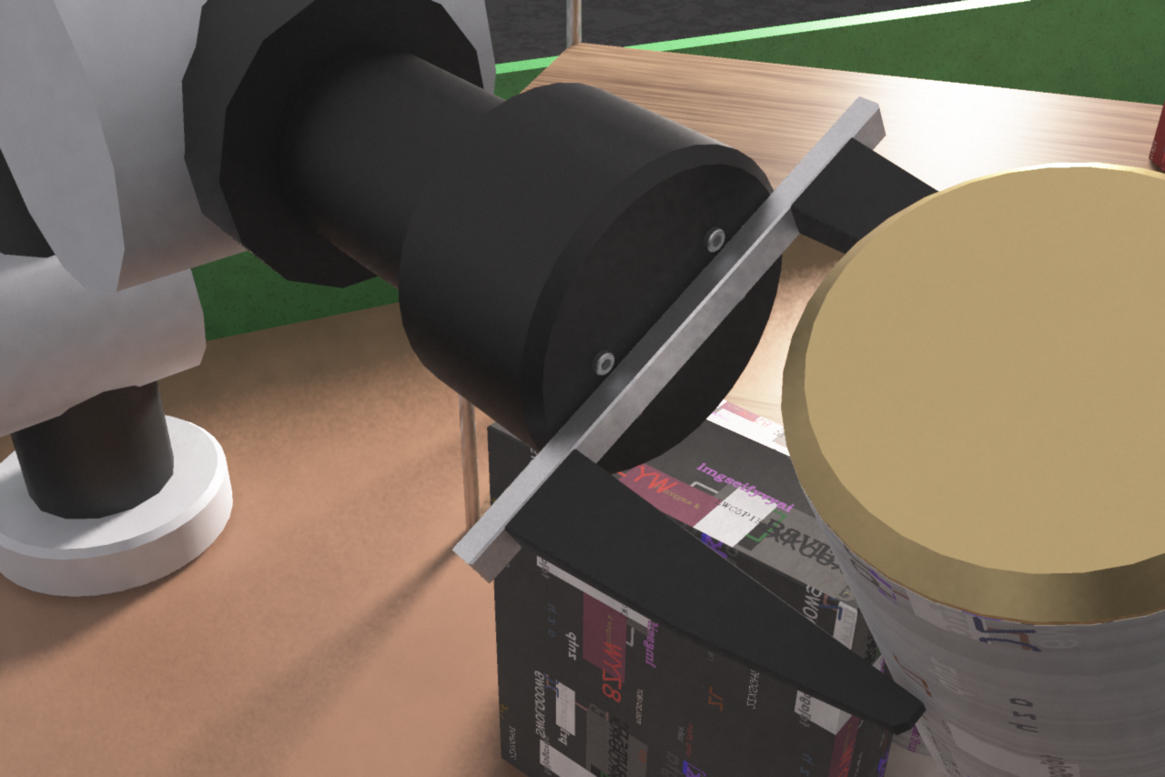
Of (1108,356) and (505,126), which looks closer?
(1108,356)

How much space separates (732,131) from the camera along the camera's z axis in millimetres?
631

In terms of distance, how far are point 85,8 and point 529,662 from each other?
1.112ft

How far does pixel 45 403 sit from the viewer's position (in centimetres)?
62.0

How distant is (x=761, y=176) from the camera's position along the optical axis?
24.9 centimetres

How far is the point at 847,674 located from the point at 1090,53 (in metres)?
1.093

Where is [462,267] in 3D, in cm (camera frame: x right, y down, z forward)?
(-2.3, -2.4, 23.6)

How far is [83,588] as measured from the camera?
67.3cm

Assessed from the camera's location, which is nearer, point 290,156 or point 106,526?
point 290,156

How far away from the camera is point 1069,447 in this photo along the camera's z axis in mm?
140

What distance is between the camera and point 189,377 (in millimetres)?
870

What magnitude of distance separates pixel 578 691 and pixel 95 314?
31.1 cm

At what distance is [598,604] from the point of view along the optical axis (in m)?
0.484

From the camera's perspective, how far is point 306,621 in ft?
2.185

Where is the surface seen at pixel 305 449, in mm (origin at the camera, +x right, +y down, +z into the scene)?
(-182, 40, 798)

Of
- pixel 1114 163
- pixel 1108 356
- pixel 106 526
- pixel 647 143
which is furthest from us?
pixel 106 526

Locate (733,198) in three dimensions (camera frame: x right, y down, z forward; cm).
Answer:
(3.0, -3.8, 24.4)

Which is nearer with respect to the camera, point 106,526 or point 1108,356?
point 1108,356

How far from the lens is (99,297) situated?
0.616m

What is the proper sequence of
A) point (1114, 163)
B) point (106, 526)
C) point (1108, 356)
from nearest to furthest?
point (1108, 356), point (1114, 163), point (106, 526)

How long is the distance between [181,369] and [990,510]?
60.4 centimetres

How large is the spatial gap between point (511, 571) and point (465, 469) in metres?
0.194

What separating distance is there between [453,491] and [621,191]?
556mm
